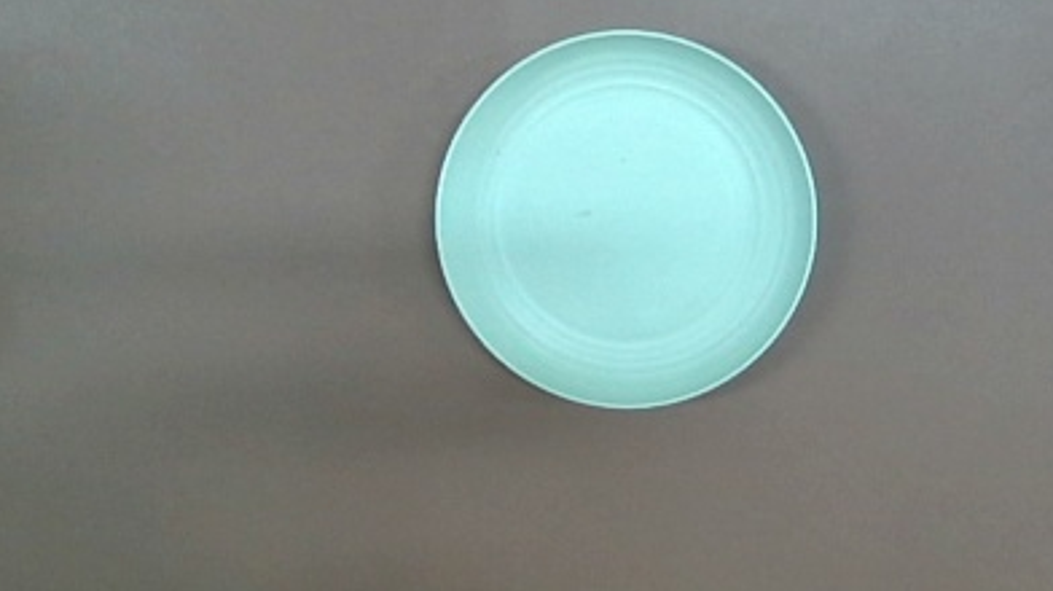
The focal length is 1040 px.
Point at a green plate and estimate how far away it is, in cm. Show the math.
Position in the image: (627, 184)
Edge pixels: (436, 218), (815, 218)
Size in pixels = 815 − 436 = 379 px
True size ≈ 22.5 cm
Distance from the camera = focal length × true size ÷ size in pixels = 1040 × 22.5 ÷ 379 = 61.7 cm
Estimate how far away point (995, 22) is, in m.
0.613
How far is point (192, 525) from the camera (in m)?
0.668
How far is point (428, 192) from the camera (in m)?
0.632
